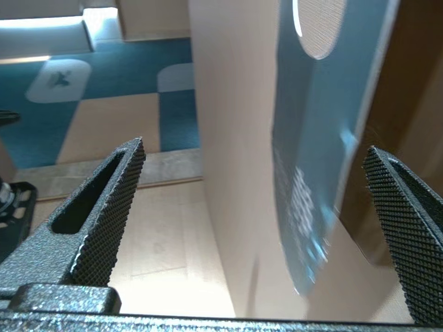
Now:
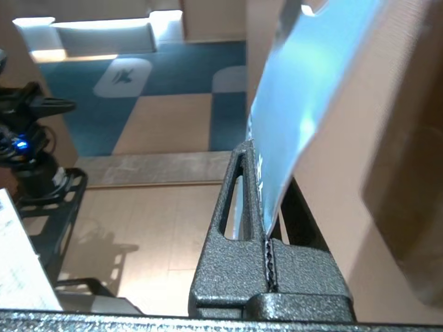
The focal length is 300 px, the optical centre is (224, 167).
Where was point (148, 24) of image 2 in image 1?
[82, 22]
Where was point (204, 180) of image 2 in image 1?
[159, 181]
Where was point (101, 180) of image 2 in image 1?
[48, 192]
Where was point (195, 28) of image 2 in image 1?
[133, 26]
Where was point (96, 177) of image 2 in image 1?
[42, 189]
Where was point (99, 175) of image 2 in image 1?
[45, 186]
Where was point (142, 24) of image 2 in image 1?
[76, 22]
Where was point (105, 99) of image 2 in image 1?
[41, 104]
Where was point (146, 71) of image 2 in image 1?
[85, 73]
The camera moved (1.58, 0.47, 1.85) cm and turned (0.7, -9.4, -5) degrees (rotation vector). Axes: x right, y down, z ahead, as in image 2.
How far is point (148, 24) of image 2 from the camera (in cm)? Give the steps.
Same point in image 1: (82, 22)
Lens distortion: small
Without the rotation = (82, 22) rotated by (-0.7, 9.4, 5) degrees = (151, 26)
Parallax in x = 151 - 148 = 3 px, too small to triangulate
Estimated depth ~ 262.7 cm
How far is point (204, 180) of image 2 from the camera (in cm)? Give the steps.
Same point in image 1: (159, 181)
Lens distortion: small
Without the rotation = (159, 181) rotated by (-0.7, 9.4, 5) degrees = (208, 181)
Parallax in x = 208 - 204 = 4 px, too small to triangulate
Estimated depth ~ 145.3 cm
